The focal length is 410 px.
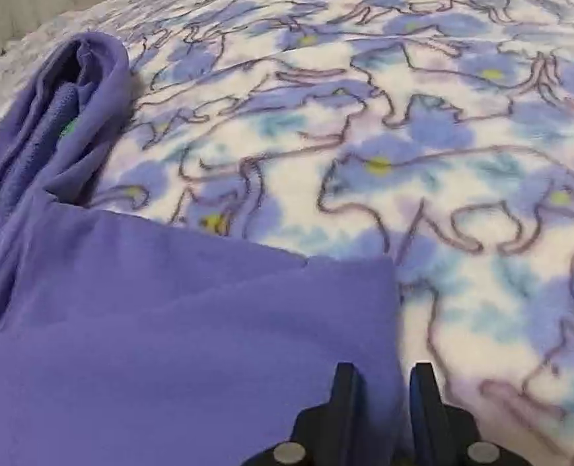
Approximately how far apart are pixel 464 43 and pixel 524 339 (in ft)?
0.785

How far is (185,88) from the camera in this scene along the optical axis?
0.316 metres

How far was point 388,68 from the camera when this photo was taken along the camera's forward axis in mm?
261

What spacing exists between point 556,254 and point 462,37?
0.696 feet

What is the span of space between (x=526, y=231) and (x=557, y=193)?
3.2 cm

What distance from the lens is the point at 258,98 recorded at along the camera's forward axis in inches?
10.70

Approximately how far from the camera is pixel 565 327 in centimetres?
12.5

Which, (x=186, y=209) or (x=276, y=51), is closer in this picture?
(x=186, y=209)

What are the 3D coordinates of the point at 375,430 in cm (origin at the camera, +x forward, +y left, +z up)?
(11.2, -2.5, -6.1)

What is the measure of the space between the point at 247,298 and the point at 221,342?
1.9 centimetres

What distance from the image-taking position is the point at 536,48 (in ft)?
0.821

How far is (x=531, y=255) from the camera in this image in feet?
0.491

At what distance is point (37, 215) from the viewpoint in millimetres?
210

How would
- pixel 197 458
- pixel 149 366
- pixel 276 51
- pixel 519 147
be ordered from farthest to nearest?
1. pixel 276 51
2. pixel 519 147
3. pixel 149 366
4. pixel 197 458

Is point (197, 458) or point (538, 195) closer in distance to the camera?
point (197, 458)

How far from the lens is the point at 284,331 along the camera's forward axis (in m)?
0.139

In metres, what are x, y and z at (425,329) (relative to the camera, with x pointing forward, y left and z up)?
(0.145, -0.052, -0.037)

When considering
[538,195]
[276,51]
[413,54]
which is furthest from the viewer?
[276,51]

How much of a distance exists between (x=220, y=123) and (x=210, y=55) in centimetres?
12.8

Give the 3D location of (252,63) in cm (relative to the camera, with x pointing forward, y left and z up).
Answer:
(31.2, 3.3, 13.8)

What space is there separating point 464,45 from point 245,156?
0.615ft

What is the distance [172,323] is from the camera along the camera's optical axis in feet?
0.502
